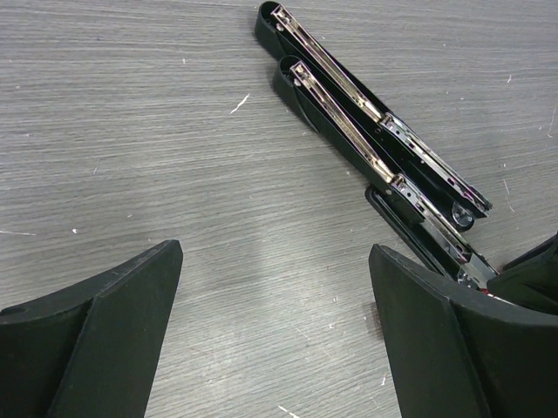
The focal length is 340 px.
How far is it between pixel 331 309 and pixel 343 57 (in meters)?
0.237

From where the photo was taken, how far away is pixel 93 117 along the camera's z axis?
0.247 metres

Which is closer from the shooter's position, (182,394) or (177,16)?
(182,394)

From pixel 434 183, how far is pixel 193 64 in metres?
0.242

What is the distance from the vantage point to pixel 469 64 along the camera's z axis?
1.280ft

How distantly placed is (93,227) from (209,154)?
3.93 inches

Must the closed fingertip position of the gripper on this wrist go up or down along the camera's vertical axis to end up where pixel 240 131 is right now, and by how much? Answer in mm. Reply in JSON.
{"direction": "up", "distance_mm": 83}

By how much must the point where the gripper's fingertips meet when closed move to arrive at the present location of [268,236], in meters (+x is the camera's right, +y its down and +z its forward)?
(-0.006, 0.004, 0.131)

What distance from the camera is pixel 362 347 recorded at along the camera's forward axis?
29.5 centimetres

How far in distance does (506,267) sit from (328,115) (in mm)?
216

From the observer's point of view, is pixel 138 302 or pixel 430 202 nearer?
pixel 138 302

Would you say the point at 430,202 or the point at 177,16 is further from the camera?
the point at 430,202

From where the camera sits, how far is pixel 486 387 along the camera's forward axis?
0.224 feet

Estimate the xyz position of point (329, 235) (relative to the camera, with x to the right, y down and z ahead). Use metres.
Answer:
(0.043, 0.022, 0.299)

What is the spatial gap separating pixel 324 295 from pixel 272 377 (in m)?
0.077

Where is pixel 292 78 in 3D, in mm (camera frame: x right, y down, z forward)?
(11, -108, 279)

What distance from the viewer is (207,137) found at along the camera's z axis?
10.78 inches

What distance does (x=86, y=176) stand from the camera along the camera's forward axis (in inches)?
9.45

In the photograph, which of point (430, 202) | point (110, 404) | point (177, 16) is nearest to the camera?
point (110, 404)

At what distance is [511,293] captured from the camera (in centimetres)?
27.5

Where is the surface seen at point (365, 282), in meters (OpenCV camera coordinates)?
(0.077, 0.065, 0.305)

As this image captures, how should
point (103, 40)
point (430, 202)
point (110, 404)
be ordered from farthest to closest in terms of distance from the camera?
point (430, 202) → point (103, 40) → point (110, 404)

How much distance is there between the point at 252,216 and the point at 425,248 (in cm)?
16.7

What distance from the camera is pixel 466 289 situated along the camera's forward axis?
94mm

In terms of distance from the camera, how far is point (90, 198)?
239 millimetres

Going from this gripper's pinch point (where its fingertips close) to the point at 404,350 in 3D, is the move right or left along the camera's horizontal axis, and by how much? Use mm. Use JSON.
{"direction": "right", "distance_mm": 42}

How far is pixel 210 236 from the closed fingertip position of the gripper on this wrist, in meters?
0.125
